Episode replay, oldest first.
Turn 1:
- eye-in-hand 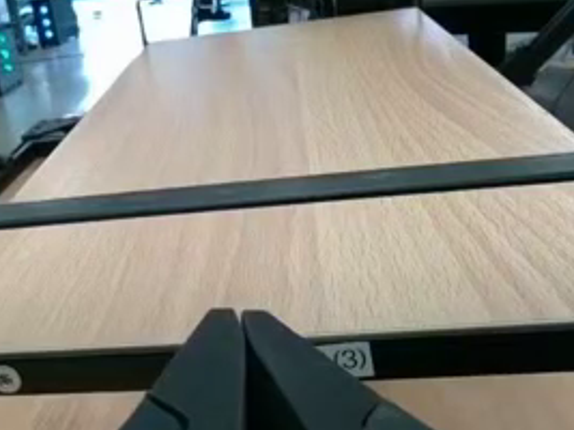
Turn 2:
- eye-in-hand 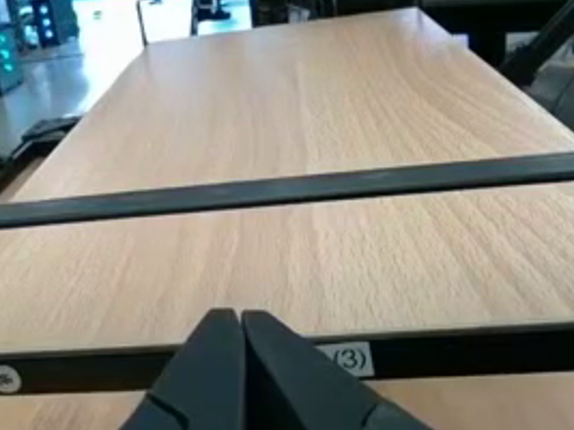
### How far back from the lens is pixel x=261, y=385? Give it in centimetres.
9 cm

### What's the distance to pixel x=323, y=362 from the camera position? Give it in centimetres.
9 cm

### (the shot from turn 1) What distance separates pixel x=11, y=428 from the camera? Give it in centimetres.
35 cm

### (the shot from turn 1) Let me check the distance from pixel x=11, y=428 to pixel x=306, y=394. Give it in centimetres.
32 cm

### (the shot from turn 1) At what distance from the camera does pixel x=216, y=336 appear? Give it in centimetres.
9 cm

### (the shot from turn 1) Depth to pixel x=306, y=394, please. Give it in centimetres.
8 cm

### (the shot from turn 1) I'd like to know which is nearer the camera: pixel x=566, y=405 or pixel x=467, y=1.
pixel x=566, y=405

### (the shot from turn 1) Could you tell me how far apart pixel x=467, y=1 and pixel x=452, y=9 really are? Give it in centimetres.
2 cm

